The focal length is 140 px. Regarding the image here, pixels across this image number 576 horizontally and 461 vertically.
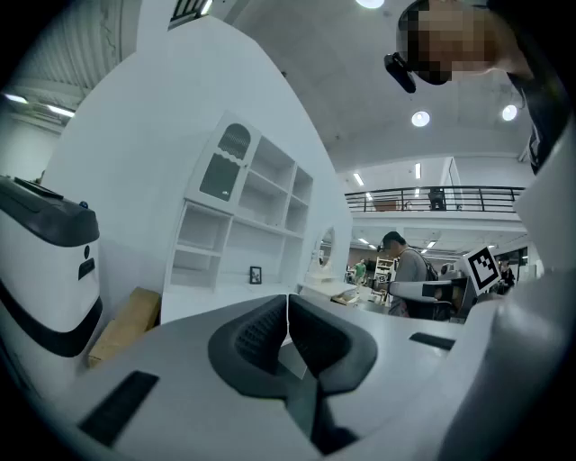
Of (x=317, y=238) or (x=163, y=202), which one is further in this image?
(x=317, y=238)

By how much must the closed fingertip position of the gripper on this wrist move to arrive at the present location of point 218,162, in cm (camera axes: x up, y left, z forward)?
(44.2, 40.8, 60.2)

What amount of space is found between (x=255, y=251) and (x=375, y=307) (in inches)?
153.78

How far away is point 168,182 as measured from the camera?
2.348 ft

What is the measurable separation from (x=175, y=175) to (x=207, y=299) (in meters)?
0.825

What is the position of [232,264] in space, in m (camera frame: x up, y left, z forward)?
(-0.298, 0.441, 1.063)

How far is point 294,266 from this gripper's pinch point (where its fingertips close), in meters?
1.229

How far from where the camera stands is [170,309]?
433 millimetres

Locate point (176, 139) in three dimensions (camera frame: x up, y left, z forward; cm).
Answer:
(64.1, 78.3, 71.6)

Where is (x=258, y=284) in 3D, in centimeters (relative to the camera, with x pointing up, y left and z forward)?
(-51.3, 24.7, 116.4)

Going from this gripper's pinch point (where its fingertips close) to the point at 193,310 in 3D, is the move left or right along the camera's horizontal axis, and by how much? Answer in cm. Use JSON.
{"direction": "left", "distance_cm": 43.6}

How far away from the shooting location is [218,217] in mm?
931

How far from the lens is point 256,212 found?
1.195 meters

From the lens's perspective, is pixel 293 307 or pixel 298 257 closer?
pixel 293 307

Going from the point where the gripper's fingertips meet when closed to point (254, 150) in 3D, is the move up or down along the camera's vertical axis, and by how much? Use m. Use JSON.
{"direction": "up", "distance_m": 0.599}

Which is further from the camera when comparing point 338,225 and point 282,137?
point 338,225

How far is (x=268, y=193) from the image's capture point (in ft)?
3.905

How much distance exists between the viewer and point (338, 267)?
2363 millimetres

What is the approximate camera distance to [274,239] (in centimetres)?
136.6

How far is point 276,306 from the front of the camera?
0.310 ft

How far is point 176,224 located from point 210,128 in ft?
2.707

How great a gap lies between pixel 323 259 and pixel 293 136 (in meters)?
1.761

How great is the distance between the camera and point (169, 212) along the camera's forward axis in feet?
2.395

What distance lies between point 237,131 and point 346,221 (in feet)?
7.846

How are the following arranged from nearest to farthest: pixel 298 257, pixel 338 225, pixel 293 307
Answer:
1. pixel 293 307
2. pixel 298 257
3. pixel 338 225

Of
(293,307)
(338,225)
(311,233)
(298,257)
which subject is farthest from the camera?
(338,225)

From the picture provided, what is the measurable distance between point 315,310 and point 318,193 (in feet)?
6.238
